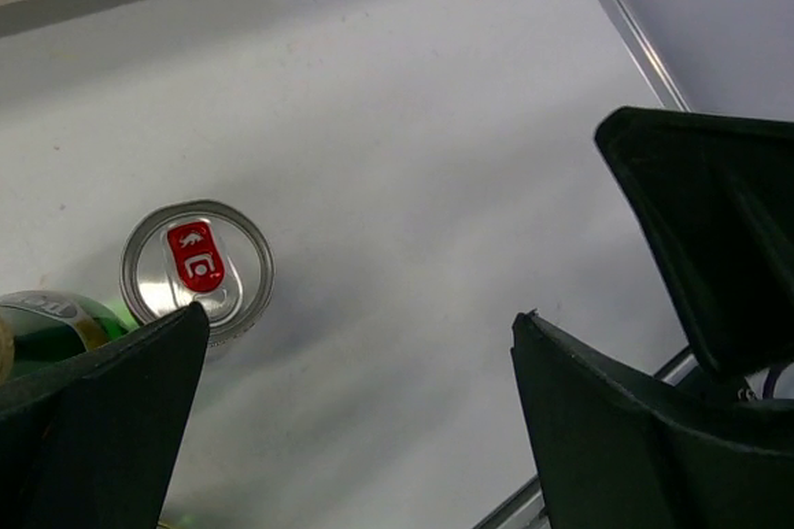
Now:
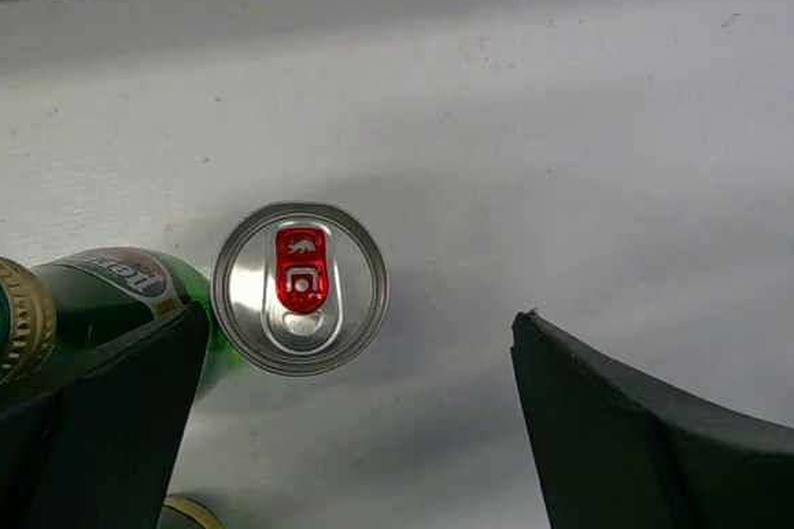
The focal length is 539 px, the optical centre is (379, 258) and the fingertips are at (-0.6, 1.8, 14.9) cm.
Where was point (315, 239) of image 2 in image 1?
[200, 230]
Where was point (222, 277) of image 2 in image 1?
[130, 278]
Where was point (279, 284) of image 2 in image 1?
[181, 273]
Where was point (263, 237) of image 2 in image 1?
[156, 240]
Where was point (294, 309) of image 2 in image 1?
[199, 289]
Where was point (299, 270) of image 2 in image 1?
[195, 258]
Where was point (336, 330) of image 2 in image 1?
[240, 299]
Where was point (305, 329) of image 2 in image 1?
[213, 304]
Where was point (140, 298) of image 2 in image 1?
[61, 319]
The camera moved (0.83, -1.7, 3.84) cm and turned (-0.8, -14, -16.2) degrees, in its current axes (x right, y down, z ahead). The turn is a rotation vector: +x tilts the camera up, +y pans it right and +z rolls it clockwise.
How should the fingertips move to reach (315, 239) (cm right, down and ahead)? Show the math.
In image 1: (200, 230)
Lens distortion: small
Corrected for the turn = (200, 230) rotated by (0.8, 14, 16.2) degrees = (351, 195)
Shift in y = 195 - 239 = -44 px
Pixels from centre = 195 - 258 = -63 px
Depth = (focal length * move down - pixels from centre * move ahead) / shift = (539 * (-1.7) - (-63) * 3.84) / (-44) = (-916.3 - (-241.92)) / (-44) = -674.38 / (-44) = 15.3 cm
Right of the camera = (x - centre x) * depth / focal length = (315 - 379) * 15.3 / 539 = -1.8 cm
Down from the camera = (y - centre y) * depth / focal length = (239 - 258) * 15.3 / 539 = -0.5 cm
From the fingertips = (right, down, depth) - fingertips = (-1.8, -0.5, 15.3) - (-0.6, 1.8, 14.9) = (-1.2, -2.3, 0.4) cm
Between the fingers? no
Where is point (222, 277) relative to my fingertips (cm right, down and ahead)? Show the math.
In image 1: (130, 278)
Lens distortion: small
Corrected for the turn = (130, 278) rotated by (0.8, 14, 16.2) degrees = (280, 222)
Shift in x = 280 - 222 = 58 px
Pixels from centre = 280 - 379 = -99 px
Depth = (focal length * move right - pixels from centre * move ahead) / shift = (539 * 0.83 - (-99) * 3.84) / 58 = (447.37 - (-380.16)) / 58 = 827.53 / 58 = 14.3 cm
Right of the camera = (x - centre x) * depth / focal length = (222 - 379) * 14.3 / 539 = -4.2 cm
Down from the camera = (y - centre y) * depth / focal length = (277 - 258) * 14.3 / 539 = 0.5 cm
From the fingertips = (right, down, depth) - fingertips = (-4.2, 0.5, 14.3) - (-0.6, 1.8, 14.9) = (-3.6, -1.3, -0.6) cm
Between the fingers? maybe
